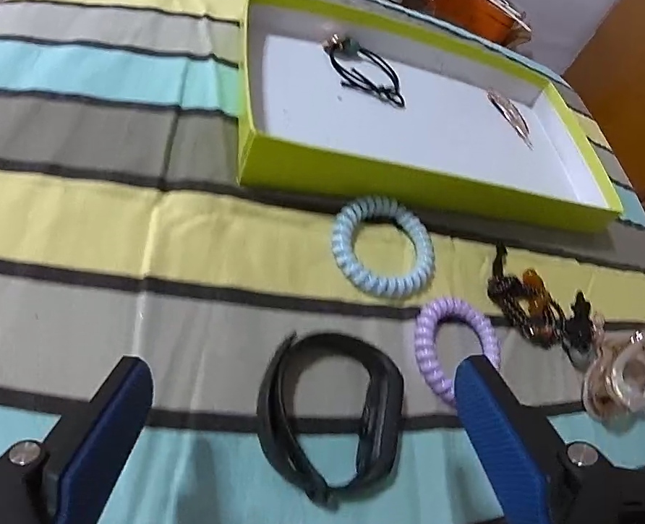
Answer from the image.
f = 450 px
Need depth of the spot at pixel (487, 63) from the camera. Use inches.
I'd say 12.8in.
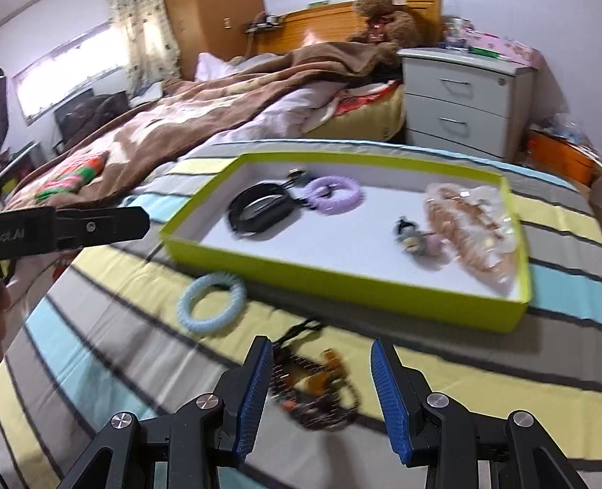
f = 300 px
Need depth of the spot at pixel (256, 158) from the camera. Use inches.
I'd say 12.9in.
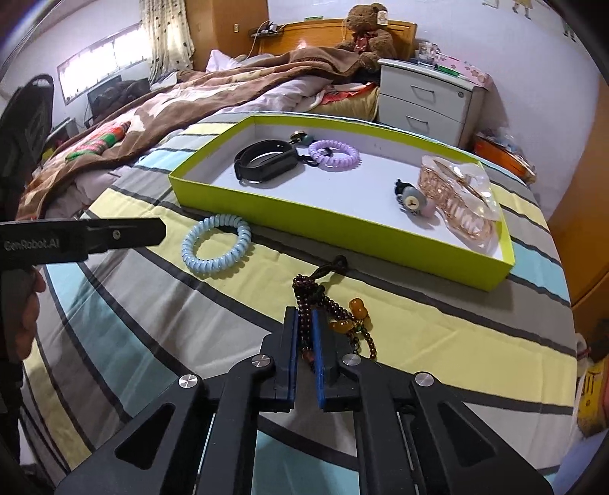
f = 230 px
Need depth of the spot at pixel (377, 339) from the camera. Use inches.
I'd say 4.7in.
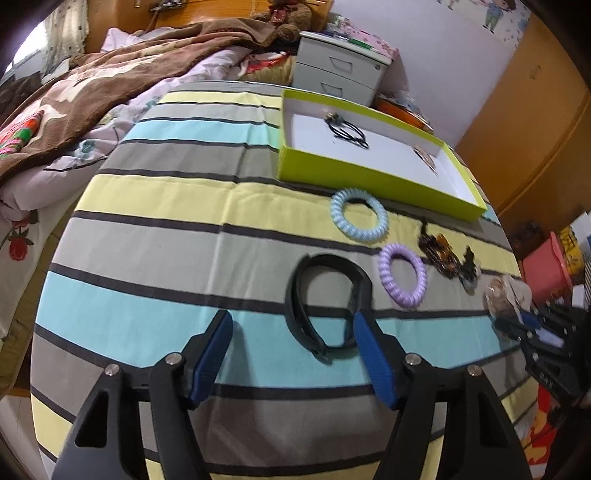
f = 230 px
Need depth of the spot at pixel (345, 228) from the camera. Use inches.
I'd say 6.8in.
